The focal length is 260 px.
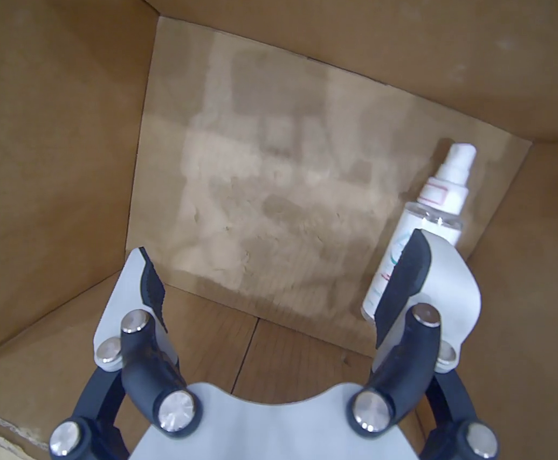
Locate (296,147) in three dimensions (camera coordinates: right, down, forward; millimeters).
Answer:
(12, -61, 195)

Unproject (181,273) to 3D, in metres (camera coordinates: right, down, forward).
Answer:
(-0.091, 0.042, 0.247)

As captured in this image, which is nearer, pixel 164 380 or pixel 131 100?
pixel 164 380

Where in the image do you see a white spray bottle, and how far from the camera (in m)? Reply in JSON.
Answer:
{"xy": [437, 207], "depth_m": 0.163}

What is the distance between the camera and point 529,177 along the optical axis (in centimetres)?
15.9

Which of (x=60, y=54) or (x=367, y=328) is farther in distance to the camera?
(x=367, y=328)

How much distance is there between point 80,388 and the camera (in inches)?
5.78

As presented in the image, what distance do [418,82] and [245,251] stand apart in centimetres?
17.9

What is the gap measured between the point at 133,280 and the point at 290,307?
0.540 feet

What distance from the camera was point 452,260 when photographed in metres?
0.084

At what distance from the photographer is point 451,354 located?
74 millimetres

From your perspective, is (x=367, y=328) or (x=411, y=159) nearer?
(x=411, y=159)

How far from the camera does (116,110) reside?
0.173 metres

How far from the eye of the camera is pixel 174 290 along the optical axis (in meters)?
0.248

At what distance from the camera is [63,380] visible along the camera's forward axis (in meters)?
0.147

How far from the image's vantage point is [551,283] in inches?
4.89

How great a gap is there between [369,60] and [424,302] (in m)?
0.138

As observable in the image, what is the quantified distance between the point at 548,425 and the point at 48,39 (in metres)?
0.293
